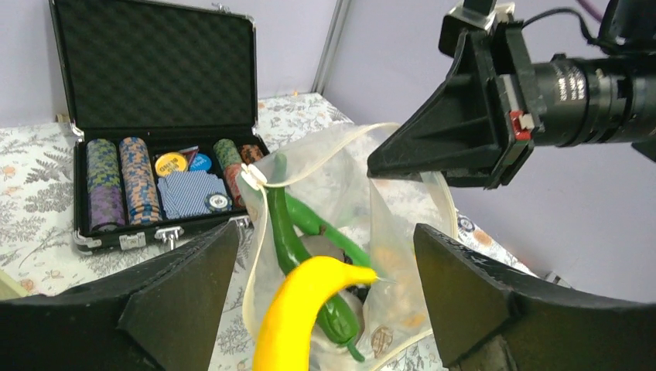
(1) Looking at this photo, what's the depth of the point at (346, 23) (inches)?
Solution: 33.3 inches or so.
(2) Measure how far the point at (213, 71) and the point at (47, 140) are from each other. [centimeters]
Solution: roughly 29.0 centimeters
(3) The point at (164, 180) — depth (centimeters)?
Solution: Looks like 50.9 centimeters.
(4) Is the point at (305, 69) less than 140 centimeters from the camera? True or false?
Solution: true
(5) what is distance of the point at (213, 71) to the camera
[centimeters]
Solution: Around 60.0 centimeters.
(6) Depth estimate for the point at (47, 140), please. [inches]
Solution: Approximately 21.1 inches.
